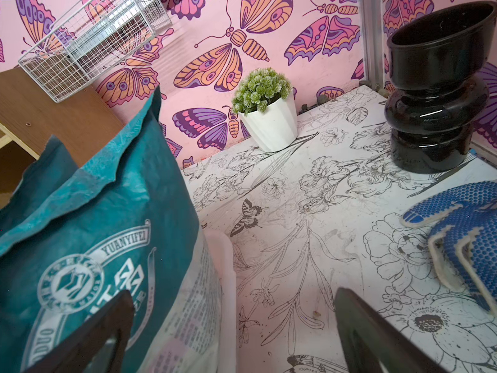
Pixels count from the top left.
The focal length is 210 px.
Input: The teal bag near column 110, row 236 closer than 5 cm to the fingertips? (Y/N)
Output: N
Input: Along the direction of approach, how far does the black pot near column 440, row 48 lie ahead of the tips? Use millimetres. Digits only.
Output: 197
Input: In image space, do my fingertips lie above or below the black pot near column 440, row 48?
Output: below
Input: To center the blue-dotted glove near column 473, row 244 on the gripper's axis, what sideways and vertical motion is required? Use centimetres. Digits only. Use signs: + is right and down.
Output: (+23.2, +5.3)
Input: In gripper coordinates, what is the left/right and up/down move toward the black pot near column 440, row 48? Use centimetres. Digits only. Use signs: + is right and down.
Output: (+21.6, -10.8)
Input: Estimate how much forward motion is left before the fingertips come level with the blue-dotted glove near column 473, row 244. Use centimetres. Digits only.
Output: 9.7
